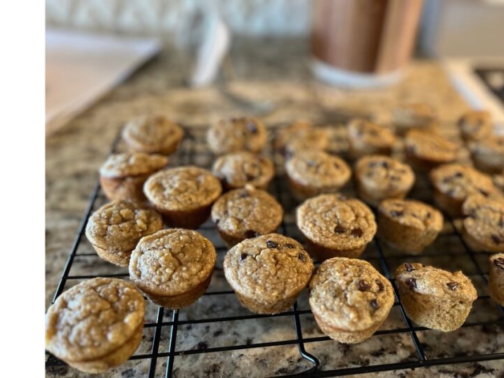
### Grasp planning: width of the tilted muffin at (95,324), in m?
0.049 m

### What's farther from the viewpoint: the black wire cooling rack at (305,324) or the tilted muffin at (95,324)?
the black wire cooling rack

